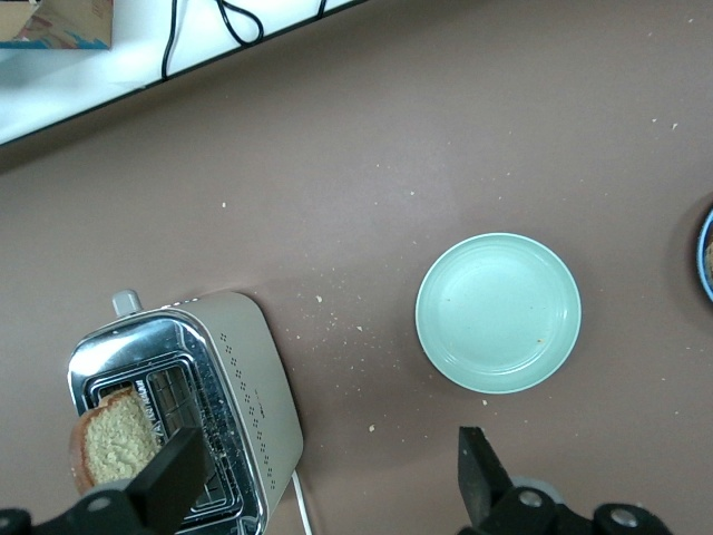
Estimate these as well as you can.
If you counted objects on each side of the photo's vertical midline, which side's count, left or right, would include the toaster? Left.
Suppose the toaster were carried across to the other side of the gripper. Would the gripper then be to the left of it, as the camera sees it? Yes.
